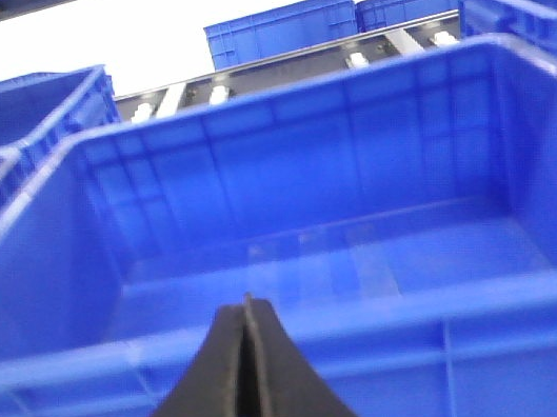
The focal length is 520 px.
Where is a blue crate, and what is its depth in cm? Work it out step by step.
Pixel: (323, 19)
Edges: (209, 49), (354, 10)
Size in pixels = √((354 − 209)² + (49 − 10)²) = 150 px
Physical size ≈ 41.9 cm
Distance = focal length × physical size / size in pixels = 520 × 41.9 / 150 = 145.3 cm
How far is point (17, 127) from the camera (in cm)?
87.8
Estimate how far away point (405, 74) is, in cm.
47.8
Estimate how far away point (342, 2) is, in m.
1.446
